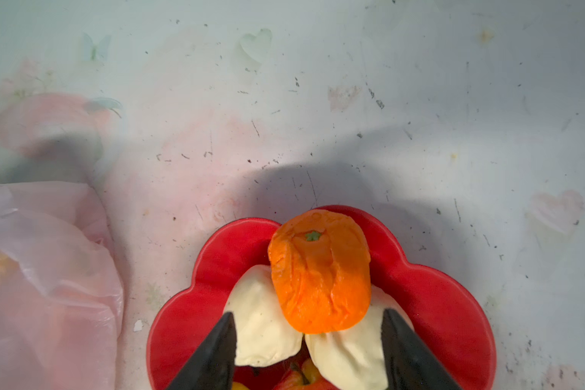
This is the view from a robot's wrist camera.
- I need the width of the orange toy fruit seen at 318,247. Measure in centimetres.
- about 5.7 centimetres
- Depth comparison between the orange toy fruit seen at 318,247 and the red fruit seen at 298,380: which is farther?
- the red fruit
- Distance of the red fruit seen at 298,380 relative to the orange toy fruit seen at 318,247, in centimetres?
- about 12.0 centimetres
